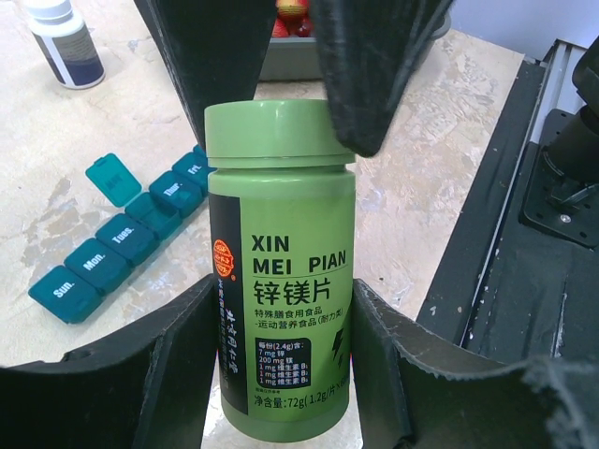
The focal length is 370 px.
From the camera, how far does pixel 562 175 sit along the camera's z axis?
369 millimetres

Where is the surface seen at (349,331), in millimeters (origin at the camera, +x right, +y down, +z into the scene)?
(15, 36, 125)

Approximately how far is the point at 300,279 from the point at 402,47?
65 mm

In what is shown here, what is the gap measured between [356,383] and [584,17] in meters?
0.655

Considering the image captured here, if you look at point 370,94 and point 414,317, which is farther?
point 414,317

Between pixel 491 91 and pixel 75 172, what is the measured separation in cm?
50.1

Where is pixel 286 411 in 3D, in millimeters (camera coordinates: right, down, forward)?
(-6, 58, 115)

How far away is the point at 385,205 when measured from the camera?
35.3cm

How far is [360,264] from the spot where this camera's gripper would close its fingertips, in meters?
0.174

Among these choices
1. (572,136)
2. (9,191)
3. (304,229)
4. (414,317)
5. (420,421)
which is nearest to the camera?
(420,421)

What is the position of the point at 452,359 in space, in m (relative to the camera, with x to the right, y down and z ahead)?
(0.029, 0.026, 0.072)

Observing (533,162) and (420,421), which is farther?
(533,162)

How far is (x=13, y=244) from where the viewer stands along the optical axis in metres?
0.297

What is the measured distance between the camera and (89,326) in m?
0.264

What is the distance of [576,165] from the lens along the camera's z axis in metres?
0.355

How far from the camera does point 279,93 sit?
43.6cm

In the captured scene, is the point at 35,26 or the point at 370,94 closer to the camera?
the point at 370,94

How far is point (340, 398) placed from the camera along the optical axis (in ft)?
0.412

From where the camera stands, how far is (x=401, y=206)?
354 millimetres

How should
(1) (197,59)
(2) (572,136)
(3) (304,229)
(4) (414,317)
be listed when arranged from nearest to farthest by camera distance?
(3) (304,229), (1) (197,59), (4) (414,317), (2) (572,136)

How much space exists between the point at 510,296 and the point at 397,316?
9.84 inches

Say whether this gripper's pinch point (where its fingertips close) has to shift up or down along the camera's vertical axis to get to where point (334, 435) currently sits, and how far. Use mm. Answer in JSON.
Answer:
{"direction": "down", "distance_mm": 113}

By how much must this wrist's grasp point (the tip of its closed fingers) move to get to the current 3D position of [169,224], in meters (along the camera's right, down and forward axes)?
(-0.105, -0.027, 0.157)

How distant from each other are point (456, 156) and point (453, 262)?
0.450ft

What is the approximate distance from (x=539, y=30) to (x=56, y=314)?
71.5cm

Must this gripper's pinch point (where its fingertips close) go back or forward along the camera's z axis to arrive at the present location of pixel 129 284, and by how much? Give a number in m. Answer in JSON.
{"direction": "forward", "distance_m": 0.137}

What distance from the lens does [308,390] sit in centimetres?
11.5
